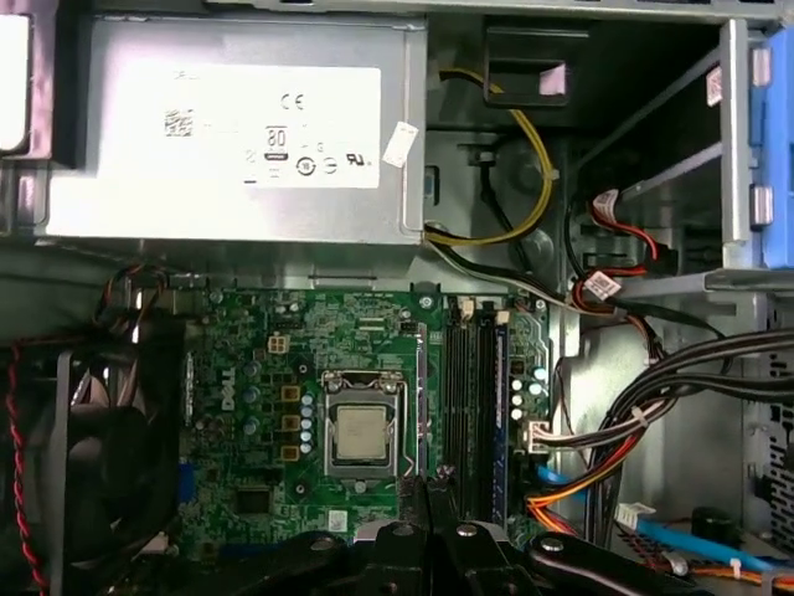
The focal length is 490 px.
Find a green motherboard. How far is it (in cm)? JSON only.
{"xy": [318, 400], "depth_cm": 30.9}
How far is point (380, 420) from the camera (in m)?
0.304
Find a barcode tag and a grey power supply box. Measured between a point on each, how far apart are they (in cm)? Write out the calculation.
Barcode tag: at (395, 155), depth ≈ 17.1 cm
Grey power supply box: at (261, 139), depth ≈ 17.0 cm
Offset across the image ≈ 4.7 cm
Depth offset = 17.1 - 17.0 = 0.1 cm
Distance = √(offset across the image² + depth offset²) = √(4.7² + 0.1²) = 4.7 cm
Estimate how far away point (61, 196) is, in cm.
16.8
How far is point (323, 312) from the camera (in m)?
0.312
